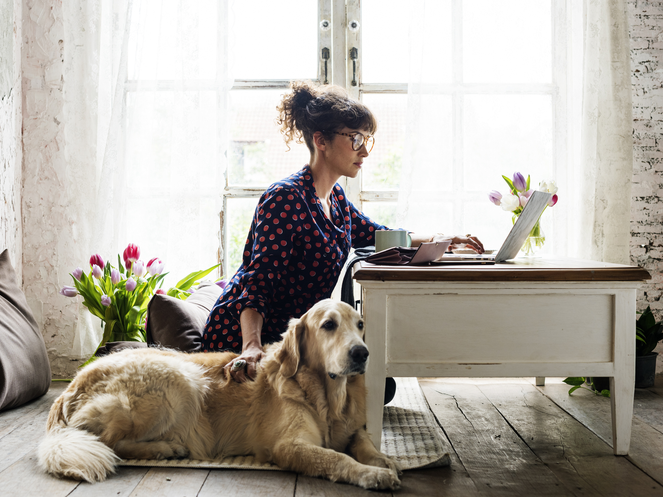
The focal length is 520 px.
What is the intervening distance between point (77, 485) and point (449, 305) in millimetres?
1167

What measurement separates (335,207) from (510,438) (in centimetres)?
113

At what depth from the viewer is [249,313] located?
70.0 inches

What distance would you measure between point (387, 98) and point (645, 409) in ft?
6.95

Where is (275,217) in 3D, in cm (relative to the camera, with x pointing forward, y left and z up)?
(187, 20, 11)

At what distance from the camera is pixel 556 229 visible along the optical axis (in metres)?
3.05

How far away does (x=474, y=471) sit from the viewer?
159 cm

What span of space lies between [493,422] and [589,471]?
1.84 feet

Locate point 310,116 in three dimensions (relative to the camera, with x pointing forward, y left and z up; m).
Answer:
(2.08, 0.08, 0.52)

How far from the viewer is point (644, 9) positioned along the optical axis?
3053 mm

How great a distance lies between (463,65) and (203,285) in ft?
6.44

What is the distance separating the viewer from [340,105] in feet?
6.73

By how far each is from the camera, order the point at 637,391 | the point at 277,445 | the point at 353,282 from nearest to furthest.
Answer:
the point at 277,445 → the point at 353,282 → the point at 637,391

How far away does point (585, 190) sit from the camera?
9.73ft

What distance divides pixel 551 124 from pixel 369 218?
4.54 ft

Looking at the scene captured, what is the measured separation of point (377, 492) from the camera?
1393 millimetres

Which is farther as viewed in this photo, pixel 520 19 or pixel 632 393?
pixel 520 19

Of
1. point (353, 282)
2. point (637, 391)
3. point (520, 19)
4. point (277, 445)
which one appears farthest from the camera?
point (520, 19)

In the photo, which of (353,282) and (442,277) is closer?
(442,277)

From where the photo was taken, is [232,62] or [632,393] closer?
[632,393]

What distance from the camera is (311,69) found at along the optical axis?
10.6 ft

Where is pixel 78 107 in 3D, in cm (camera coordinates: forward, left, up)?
(299, 144, 80)

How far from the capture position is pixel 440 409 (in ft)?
7.72
